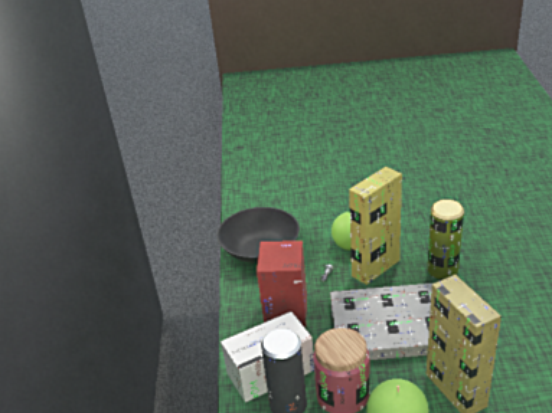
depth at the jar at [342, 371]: 0.940 metres
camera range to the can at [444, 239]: 1.150 metres
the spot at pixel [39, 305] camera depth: 1.279 metres
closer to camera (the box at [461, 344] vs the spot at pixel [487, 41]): the box at [461, 344]
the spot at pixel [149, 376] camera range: 2.104 metres
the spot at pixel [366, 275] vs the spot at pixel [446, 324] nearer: the spot at pixel [446, 324]
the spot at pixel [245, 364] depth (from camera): 0.994 metres
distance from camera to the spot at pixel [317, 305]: 1.181 metres
